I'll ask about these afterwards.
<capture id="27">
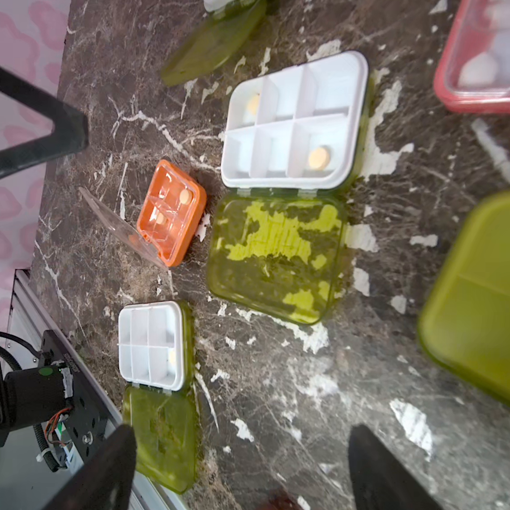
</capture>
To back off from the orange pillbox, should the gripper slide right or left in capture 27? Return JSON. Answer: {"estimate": "right"}
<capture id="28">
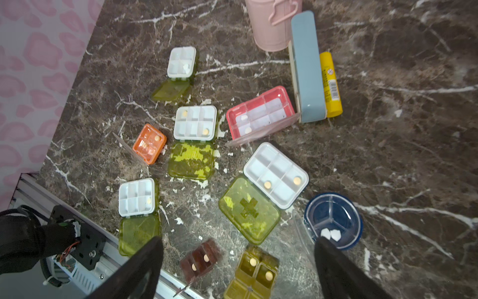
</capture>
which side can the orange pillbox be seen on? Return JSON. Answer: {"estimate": "left"}
